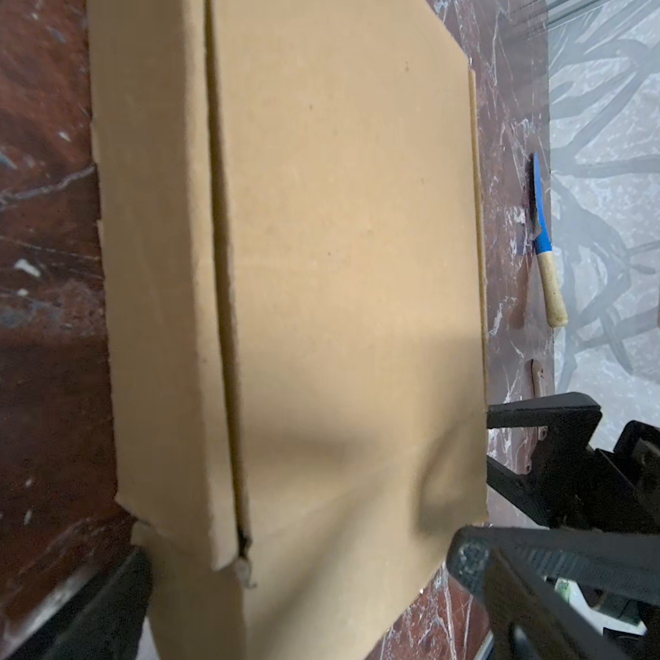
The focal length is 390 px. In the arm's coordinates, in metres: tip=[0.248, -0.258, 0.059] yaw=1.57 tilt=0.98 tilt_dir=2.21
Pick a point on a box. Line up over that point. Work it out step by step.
Box: pixel (335, 241)
Spot straight below the gripper: (312, 570)
Gap right in the picture ≈ 0.007 m
Gap up in the picture ≈ 0.077 m
Picture right, in the arm's axes = (cos(yaw), sin(yaw)) = (cos(1.57), sin(1.57)) = (0.001, 1.000)
Picture up, in the arm's axes = (-sin(yaw), cos(yaw)) = (-1.000, 0.001)
Move = gap right × picture right + gap up × picture up = 0.007 × (0.001, 1.000) + 0.077 × (-1.000, 0.001) = (-0.077, 0.007) m
Goal = tip + move = (0.248, -0.258) + (-0.077, 0.007) = (0.171, -0.251) m
Distance to move = √((-0.077)² + 0.007²) = 0.077 m
Lined up to begin with (within 0.02 m)? 0.077 ≥ 0.02, so no
